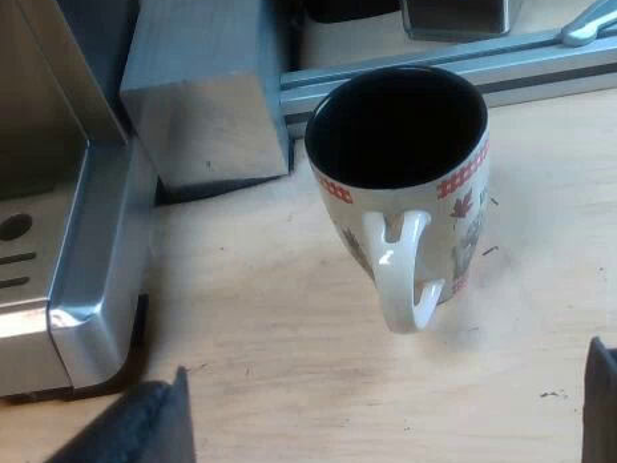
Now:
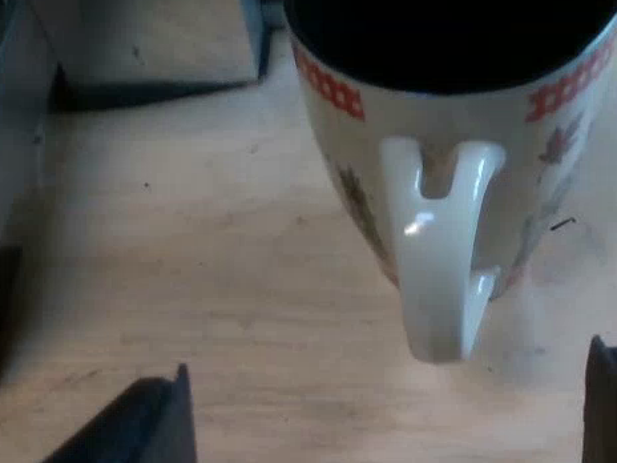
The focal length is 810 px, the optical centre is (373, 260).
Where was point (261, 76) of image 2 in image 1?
[290, 171]
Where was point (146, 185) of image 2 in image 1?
[222, 248]
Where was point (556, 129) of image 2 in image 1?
[457, 200]
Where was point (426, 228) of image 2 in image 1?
[390, 258]
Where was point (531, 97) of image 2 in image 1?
[438, 186]
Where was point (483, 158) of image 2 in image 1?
[417, 219]
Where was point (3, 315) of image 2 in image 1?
[143, 337]
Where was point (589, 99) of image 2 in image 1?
[475, 181]
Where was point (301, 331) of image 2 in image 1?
[329, 330]
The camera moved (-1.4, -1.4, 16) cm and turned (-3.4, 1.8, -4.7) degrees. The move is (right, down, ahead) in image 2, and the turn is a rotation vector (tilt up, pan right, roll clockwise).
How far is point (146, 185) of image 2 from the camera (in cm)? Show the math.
Same point in image 1: (222, 248)
Lens distortion: small
Corrected for the turn = (222, 248) rotated by (3.4, -1.8, 4.7) degrees = (199, 186)
Parallax in x = 199 - 146 = 53 px
Pixels from centre = 199 - 373 = -174 px
Depth = (focal length * move right - pixels from centre * move ahead) / parallax = (810 * (-1.4) - (-174) * 16) / 53 = (-1134 - (-2784)) / 53 = 1650 / 53 = 31.1 cm
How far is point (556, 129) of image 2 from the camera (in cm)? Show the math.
Same point in image 1: (457, 200)
Lens distortion: small
Corrected for the turn = (457, 200) rotated by (3.4, -1.8, 4.7) degrees = (438, 158)
Parallax in x = 438 - 556 = -118 px
Pixels from centre = 438 - 373 = 65 px
Depth = (focal length * move right - pixels from centre * move ahead) / parallax = (810 * (-1.4) - 65 * 16) / (-118) = (-1134 - 1040) / (-118) = -2174 / (-118) = 18.4 cm
